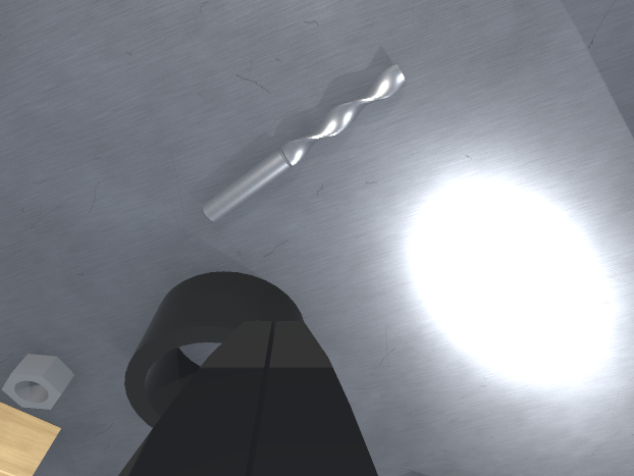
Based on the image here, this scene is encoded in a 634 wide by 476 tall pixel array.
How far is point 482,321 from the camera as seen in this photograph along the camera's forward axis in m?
0.253

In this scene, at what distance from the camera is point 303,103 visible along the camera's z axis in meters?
0.186

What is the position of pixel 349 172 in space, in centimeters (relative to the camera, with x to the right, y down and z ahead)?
(1.7, -3.4, 20.3)

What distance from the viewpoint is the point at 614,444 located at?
319 millimetres

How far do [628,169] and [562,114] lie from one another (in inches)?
2.05

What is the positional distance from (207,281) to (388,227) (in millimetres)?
107

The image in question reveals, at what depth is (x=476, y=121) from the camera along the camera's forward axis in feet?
0.629

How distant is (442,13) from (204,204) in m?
0.142

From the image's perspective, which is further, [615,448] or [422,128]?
[615,448]

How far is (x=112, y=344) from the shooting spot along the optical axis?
25.5 cm

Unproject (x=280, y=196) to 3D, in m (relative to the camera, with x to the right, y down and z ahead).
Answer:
(-0.019, -0.022, 0.208)

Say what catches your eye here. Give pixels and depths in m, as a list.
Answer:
- nut (41, 373): 0.246 m

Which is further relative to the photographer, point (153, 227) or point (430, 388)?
point (430, 388)

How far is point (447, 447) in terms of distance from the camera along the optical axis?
1.038 ft

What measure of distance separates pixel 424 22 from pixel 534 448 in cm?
33.2

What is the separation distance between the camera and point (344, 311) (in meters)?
0.246

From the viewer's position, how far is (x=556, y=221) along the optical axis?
21.9 centimetres
